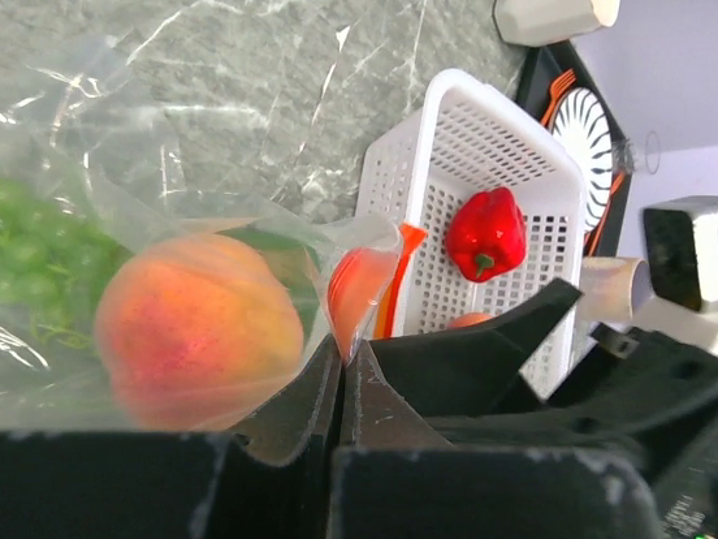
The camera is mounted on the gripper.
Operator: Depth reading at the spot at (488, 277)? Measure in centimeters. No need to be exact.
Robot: 51
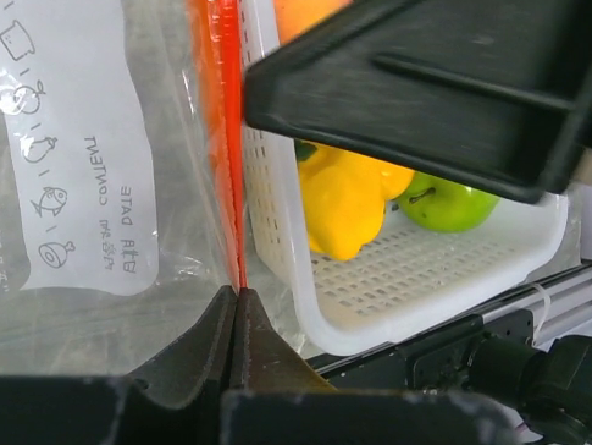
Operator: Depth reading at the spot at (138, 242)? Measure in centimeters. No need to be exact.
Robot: 30
